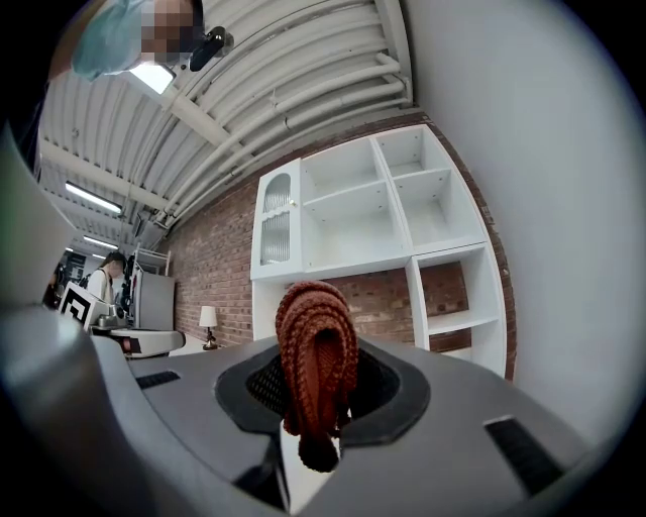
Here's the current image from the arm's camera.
Along the viewing direction, how far away is point (208, 264)?
Answer: Roughly 145.3 centimetres
Which has more distance from the camera: point (230, 198) or point (233, 342)?
Answer: Point (230, 198)
When you look at this picture and think about how far things are from the camera, which would you say is nearer, point (373, 129) or point (245, 215)?
Answer: Point (373, 129)
Does point (222, 312) or point (321, 268) sit farther from the camera?
Answer: Point (222, 312)
I want to know how far point (245, 215) is from point (208, 264).
Answer: Roughly 71.9 centimetres
